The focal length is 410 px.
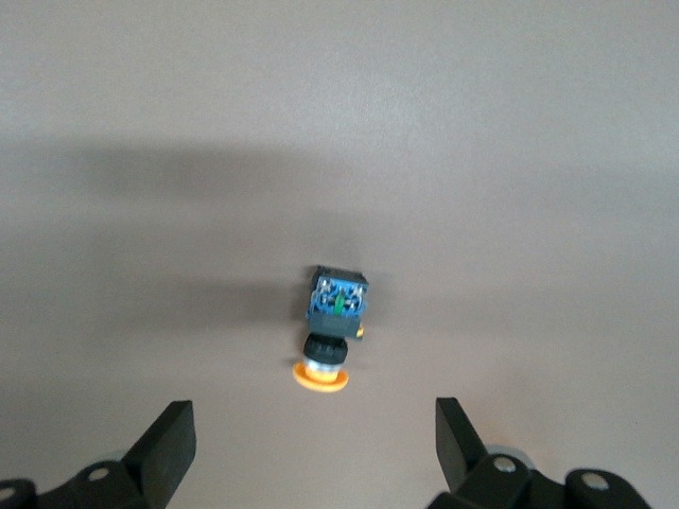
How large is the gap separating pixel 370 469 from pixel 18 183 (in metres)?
0.319

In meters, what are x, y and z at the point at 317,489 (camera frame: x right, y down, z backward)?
(-0.020, 0.189, -0.330)

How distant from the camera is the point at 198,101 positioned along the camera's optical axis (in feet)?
0.801

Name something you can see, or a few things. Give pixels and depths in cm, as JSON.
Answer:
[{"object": "button", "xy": [331, 326], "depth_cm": 26.3}]

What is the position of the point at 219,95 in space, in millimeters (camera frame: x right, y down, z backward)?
(-74, -96, -244)

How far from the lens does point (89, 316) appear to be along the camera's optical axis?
27.3cm

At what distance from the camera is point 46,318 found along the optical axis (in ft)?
0.887

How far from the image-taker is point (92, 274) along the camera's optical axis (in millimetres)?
266

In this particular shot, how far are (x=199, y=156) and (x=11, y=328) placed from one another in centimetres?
17.2

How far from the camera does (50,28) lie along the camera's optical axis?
0.743ft

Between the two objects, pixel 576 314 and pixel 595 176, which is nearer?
pixel 595 176

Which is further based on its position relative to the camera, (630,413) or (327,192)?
(630,413)

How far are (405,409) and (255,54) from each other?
0.885ft

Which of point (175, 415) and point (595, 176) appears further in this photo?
point (595, 176)

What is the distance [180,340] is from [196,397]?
0.046 meters

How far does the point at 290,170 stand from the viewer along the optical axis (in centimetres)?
26.0

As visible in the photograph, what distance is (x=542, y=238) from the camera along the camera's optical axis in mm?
289

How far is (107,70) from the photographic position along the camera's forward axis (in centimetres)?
23.5
